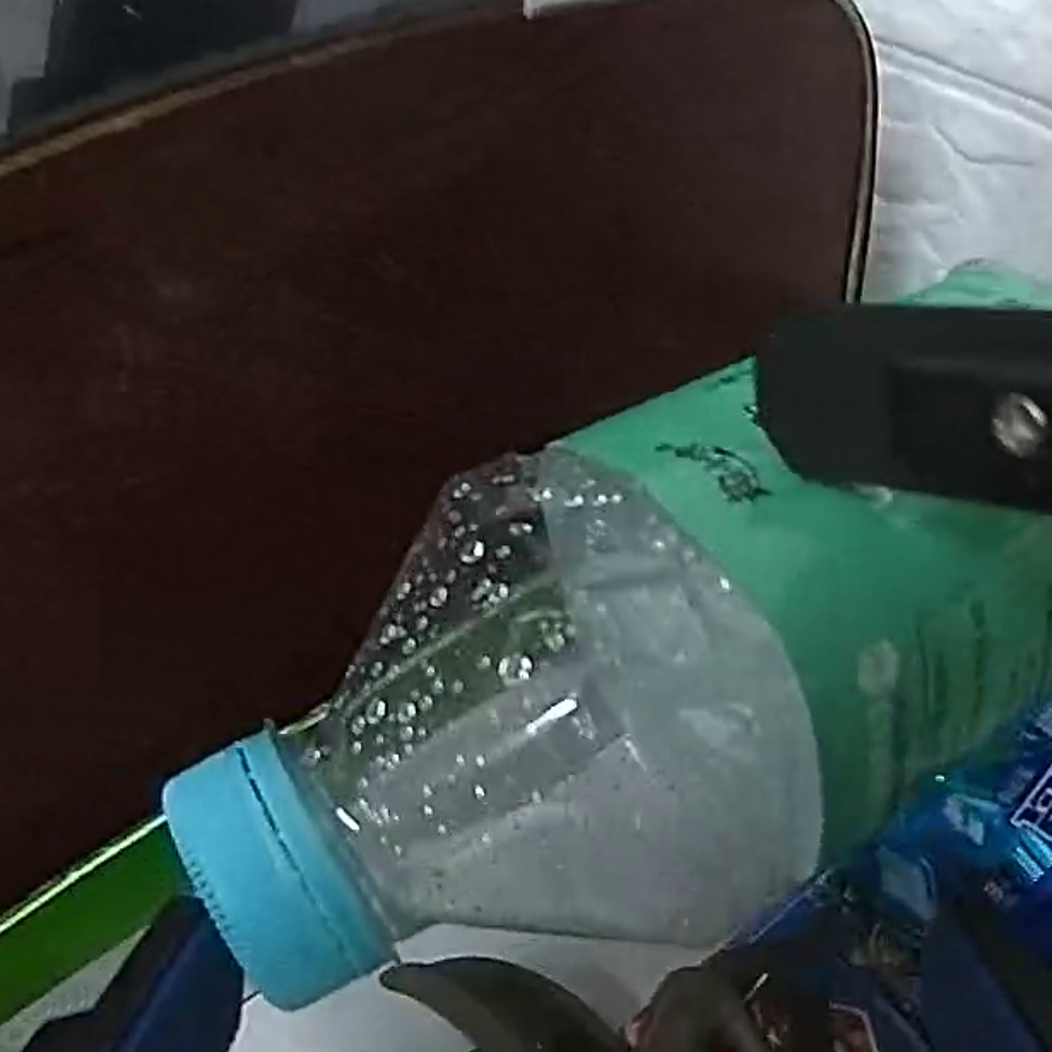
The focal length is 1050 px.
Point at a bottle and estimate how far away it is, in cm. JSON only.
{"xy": [654, 669], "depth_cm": 10.7}
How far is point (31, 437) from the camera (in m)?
0.117
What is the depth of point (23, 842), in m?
0.150
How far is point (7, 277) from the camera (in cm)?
10.3
